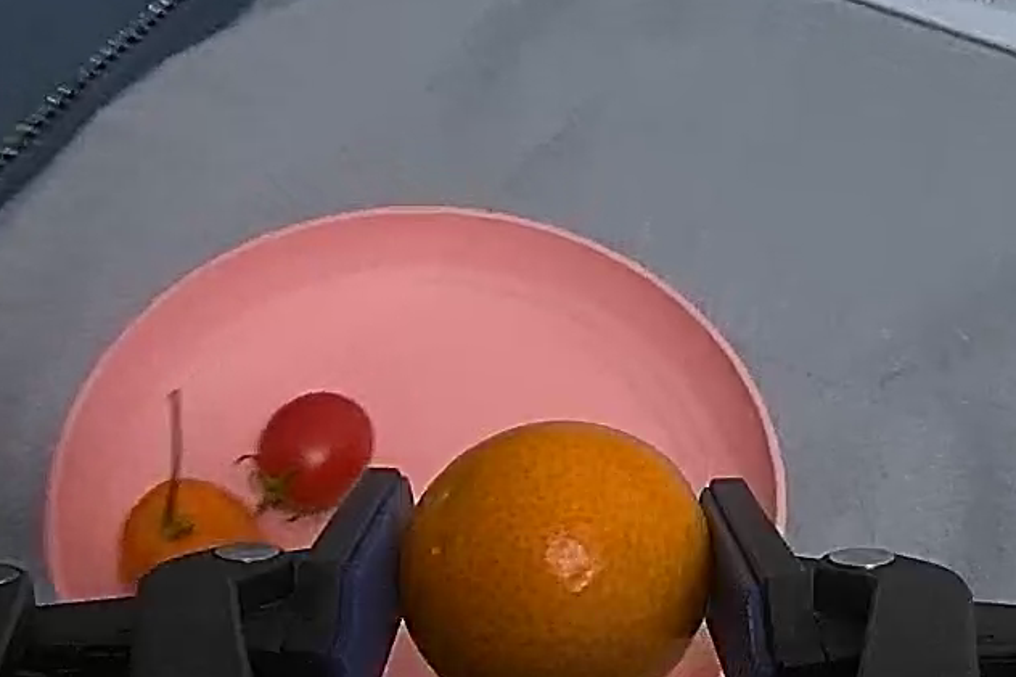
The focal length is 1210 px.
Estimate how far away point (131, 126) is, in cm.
41.5
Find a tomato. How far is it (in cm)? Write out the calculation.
Pixel: (314, 446)
Edge pixels: (291, 514), (334, 393)
Size in pixels = sqrt((334 - 291)^2 + (514 - 393)^2) = 128 px
Physical size ≈ 3.6 cm
Depth = focal length * physical size / size in pixels = 1210 * 3.6 / 128 = 34.0 cm
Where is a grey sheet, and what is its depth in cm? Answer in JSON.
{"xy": [949, 250], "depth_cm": 42.0}
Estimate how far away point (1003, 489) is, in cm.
34.4
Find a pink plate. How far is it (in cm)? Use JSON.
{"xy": [467, 322], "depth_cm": 37.6}
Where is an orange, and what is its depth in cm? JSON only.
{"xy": [555, 562], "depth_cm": 11.8}
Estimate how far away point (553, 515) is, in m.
0.121
